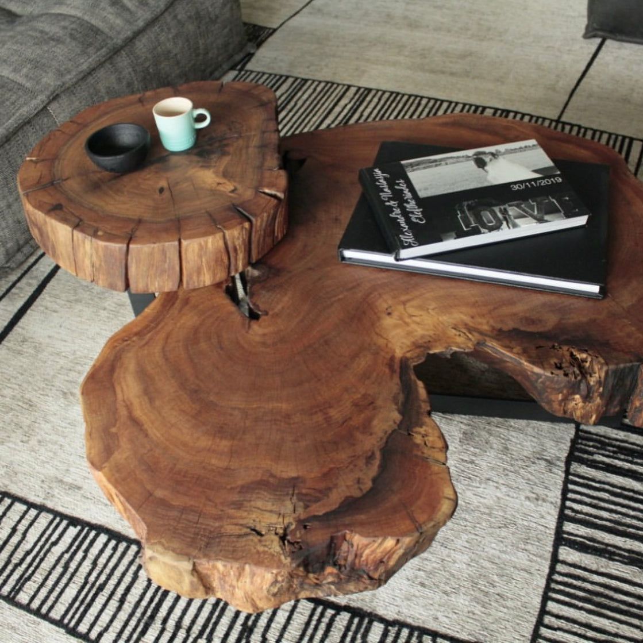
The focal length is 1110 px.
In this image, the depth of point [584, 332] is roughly 144 cm.
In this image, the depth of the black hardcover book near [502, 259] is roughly 151 cm.
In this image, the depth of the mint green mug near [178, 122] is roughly 157 cm.
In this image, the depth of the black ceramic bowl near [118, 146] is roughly 158 cm.
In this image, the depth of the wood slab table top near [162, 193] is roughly 153 cm.
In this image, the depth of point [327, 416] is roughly 135 cm.
